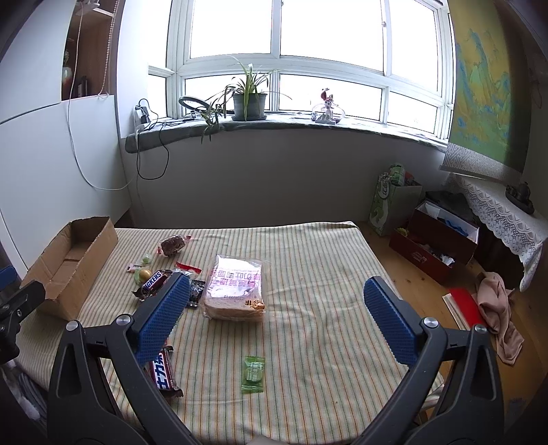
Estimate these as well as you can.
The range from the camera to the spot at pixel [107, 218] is 37 cm.
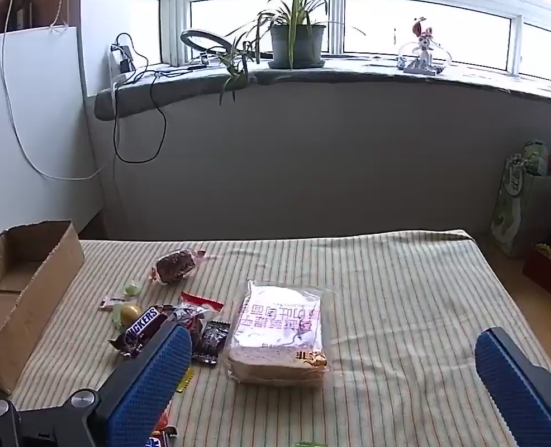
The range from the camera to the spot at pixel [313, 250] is 45 cm.
